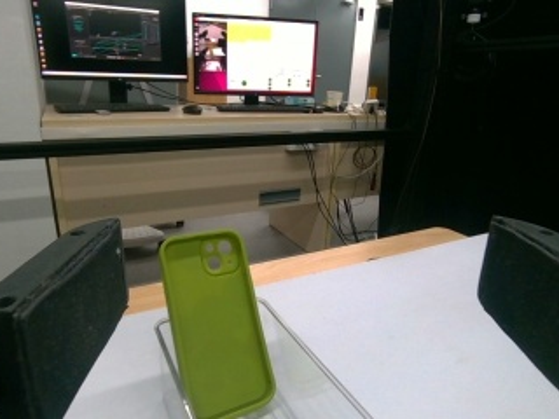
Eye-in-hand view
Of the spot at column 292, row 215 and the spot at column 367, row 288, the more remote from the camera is the spot at column 292, row 215.
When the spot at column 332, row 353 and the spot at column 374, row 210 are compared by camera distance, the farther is the spot at column 374, row 210.
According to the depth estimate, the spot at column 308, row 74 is 1.94 meters from the camera.
